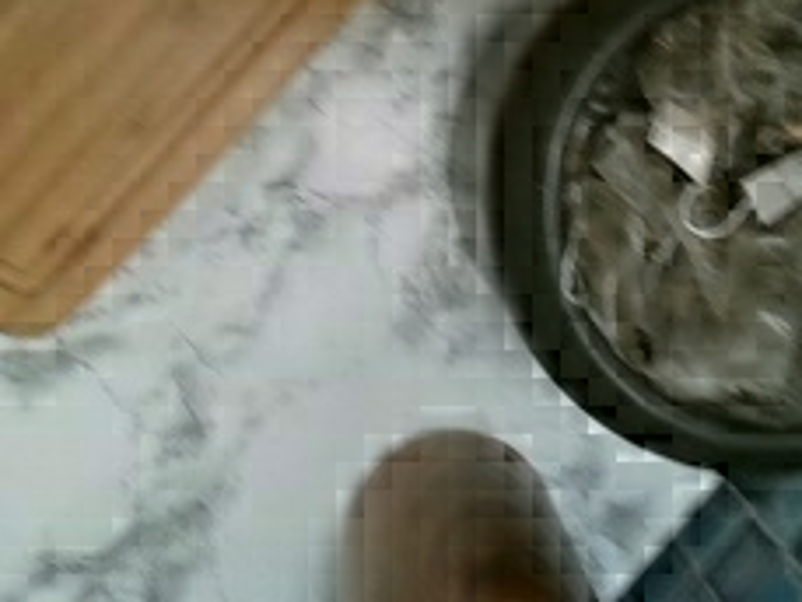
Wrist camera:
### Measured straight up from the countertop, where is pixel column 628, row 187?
14.9 centimetres

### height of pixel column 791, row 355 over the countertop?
14.2 centimetres

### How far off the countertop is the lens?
43.0 centimetres

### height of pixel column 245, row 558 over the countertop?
0.0 centimetres

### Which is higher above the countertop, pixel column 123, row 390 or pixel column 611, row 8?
pixel column 611, row 8

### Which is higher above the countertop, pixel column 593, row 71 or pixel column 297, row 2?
pixel column 593, row 71

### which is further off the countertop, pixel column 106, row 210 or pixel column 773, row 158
pixel column 773, row 158

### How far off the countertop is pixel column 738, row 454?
14.1 centimetres

